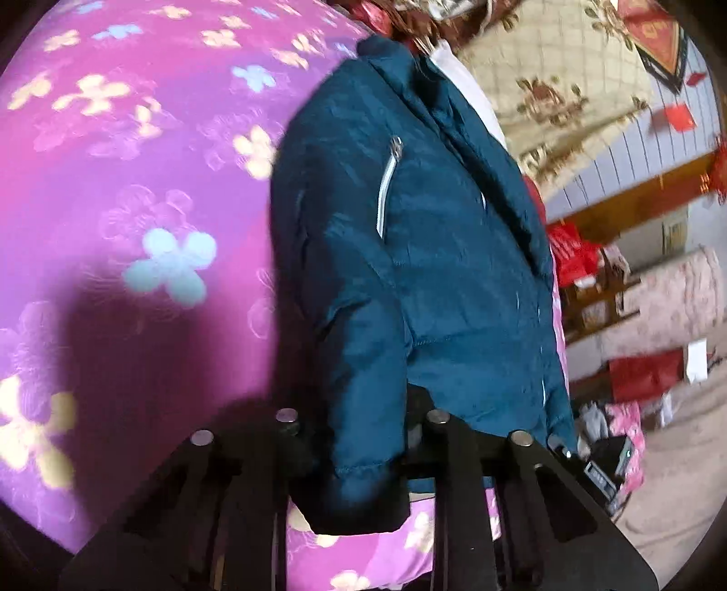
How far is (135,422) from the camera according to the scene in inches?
2.91

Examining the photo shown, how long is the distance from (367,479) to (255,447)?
34 mm

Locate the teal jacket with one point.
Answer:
[436, 255]

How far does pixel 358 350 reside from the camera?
90 mm

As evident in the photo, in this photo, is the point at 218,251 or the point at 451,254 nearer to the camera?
the point at 218,251

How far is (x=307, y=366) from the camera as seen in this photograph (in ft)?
0.452

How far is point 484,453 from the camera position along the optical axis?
0.067 metres

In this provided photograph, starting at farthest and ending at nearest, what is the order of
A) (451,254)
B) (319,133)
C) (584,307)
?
1. (584,307)
2. (451,254)
3. (319,133)

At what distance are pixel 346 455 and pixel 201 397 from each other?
67mm

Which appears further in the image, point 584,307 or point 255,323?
point 584,307

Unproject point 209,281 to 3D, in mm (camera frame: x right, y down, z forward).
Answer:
(-69, -7, 115)

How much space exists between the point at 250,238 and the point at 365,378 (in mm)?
96

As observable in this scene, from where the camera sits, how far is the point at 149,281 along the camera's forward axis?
3.72 inches

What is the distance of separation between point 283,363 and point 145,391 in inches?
2.68

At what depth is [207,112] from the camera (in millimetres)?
132

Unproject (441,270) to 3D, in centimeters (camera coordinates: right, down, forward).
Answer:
(6.0, -1.9, 19.7)

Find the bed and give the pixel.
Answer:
(114, 182)

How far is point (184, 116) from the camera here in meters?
0.120

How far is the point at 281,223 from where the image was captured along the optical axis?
13.8 centimetres
